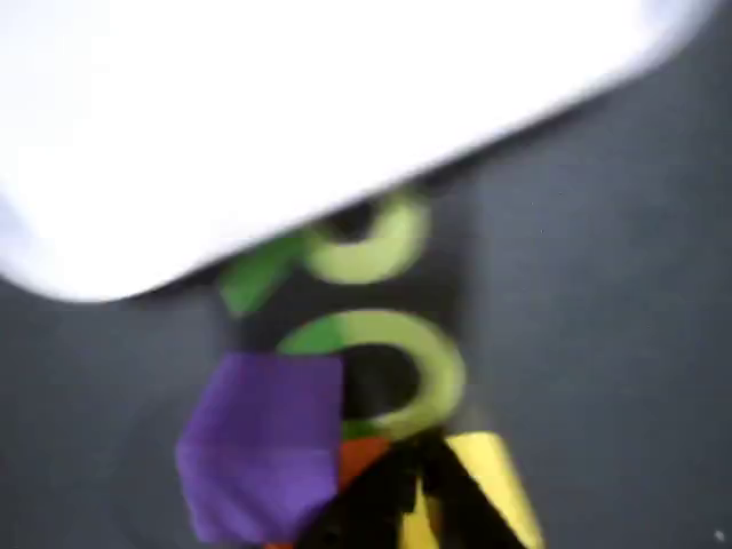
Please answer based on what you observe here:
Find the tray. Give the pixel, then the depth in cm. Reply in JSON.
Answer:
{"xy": [287, 113], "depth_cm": 6.7}

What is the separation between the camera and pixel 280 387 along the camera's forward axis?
3.13 inches

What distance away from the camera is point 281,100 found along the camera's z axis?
0.066 metres

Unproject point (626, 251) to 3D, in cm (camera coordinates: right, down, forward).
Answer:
(5.1, -0.6, 7.7)

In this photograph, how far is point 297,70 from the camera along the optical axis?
6.4cm

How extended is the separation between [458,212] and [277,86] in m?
0.038

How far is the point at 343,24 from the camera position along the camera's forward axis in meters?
0.061

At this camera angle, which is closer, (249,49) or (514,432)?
(249,49)

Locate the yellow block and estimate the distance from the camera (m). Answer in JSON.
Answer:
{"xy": [495, 474], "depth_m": 0.103}

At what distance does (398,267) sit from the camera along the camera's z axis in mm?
80

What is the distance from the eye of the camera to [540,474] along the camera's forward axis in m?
0.106

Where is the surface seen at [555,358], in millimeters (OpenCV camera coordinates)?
(42, 17, 88)

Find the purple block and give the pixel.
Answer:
(265,444)

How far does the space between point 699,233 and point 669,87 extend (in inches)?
1.15

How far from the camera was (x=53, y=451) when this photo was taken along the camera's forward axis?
0.366 ft

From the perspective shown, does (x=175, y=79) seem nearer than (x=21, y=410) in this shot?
Yes

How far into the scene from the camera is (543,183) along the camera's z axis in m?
0.071

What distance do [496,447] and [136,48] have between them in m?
0.112

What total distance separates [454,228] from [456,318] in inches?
0.81
